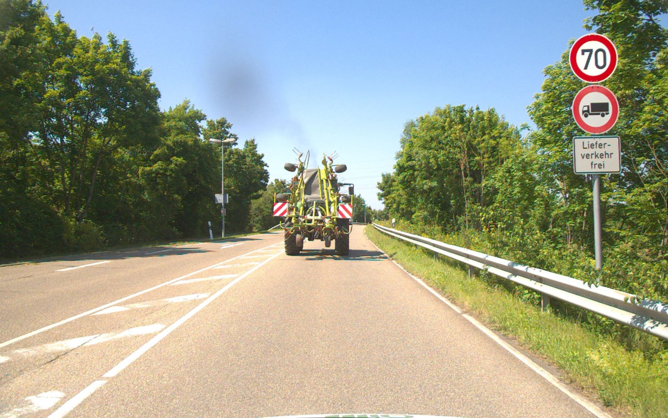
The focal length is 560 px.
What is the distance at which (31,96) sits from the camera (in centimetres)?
2334

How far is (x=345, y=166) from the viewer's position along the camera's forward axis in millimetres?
18416

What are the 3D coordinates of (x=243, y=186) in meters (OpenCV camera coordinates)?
(-10.26, -1.95, 59.76)

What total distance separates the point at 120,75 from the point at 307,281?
2068 centimetres

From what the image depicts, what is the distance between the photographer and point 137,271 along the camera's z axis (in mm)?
14255

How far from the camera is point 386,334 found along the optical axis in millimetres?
6918

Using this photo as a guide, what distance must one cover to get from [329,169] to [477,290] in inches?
362

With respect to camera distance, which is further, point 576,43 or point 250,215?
point 250,215

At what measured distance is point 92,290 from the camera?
10834 mm

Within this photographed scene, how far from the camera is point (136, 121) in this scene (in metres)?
29.7

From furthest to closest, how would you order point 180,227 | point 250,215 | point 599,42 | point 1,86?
point 250,215
point 180,227
point 1,86
point 599,42

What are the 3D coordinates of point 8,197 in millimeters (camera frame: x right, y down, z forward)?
(-14749, -333, 25055)

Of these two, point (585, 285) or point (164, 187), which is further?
point (164, 187)

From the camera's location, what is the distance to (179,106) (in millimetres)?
42730

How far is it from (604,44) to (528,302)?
341 centimetres

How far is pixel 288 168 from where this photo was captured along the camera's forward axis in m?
18.6

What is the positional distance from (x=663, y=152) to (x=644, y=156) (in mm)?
2443

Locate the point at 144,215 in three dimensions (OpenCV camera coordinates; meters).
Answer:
(-12.87, 0.62, 37.14)

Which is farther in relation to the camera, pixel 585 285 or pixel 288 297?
pixel 288 297

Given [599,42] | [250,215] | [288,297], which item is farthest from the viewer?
[250,215]

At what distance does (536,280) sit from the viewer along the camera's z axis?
7.95 meters

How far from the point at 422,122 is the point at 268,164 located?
76.4ft

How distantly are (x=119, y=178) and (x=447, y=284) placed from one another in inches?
1074
